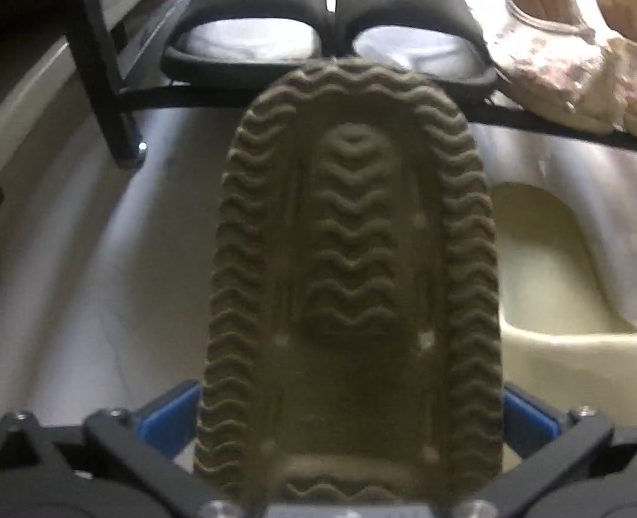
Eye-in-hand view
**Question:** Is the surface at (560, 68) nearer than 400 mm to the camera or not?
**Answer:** Yep

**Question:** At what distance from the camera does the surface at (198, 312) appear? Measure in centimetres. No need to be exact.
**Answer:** About 24 cm

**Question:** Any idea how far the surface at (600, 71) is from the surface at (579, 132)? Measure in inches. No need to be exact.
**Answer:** About 2 in

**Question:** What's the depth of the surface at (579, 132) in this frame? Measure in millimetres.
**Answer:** About 252 mm

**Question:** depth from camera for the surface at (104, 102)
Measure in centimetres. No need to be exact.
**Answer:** About 25 cm

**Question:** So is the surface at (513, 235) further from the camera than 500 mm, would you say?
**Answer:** Nope

